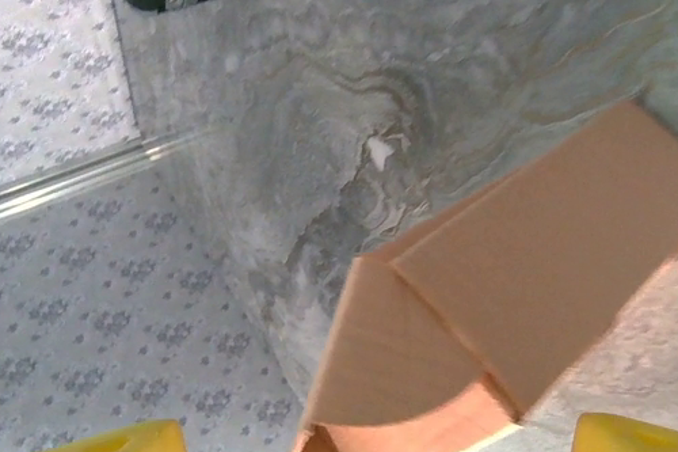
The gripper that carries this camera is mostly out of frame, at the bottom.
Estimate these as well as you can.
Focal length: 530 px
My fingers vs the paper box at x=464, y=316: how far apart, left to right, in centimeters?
1.7 centimeters right
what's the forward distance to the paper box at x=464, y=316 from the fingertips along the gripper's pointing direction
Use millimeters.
22 millimeters
